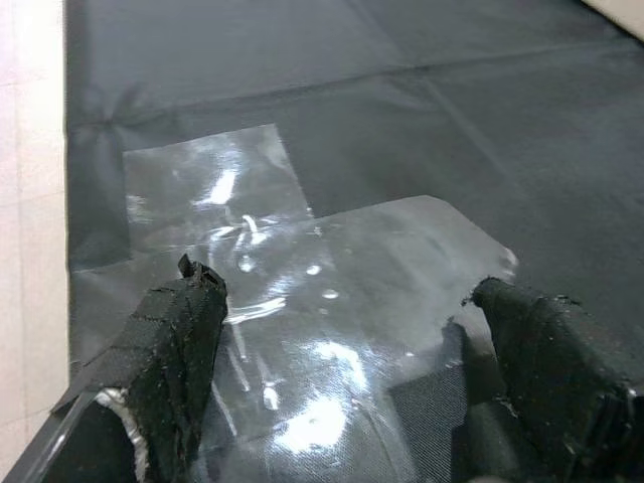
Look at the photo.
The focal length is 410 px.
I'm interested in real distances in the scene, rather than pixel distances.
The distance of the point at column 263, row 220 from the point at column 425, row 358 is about 3 in.
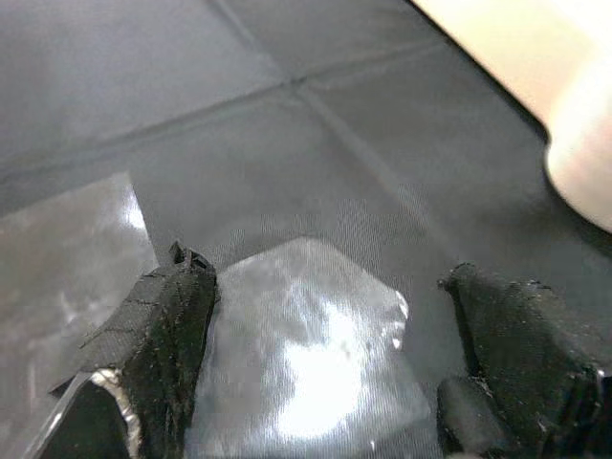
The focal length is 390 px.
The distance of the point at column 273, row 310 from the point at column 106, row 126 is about 5 in.
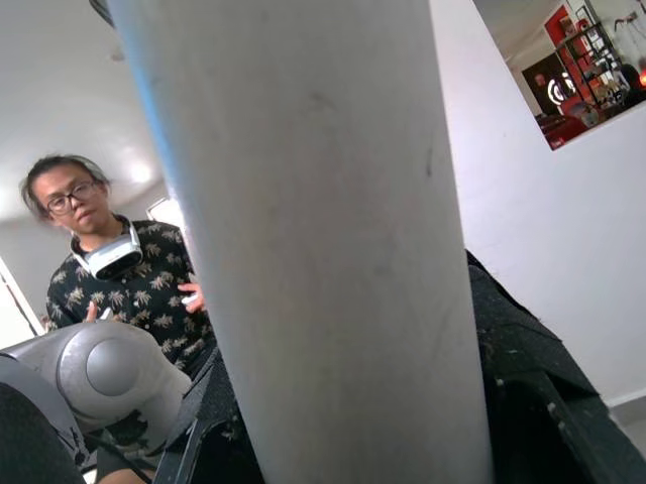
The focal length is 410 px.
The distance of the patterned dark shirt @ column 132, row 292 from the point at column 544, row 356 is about 45 in.
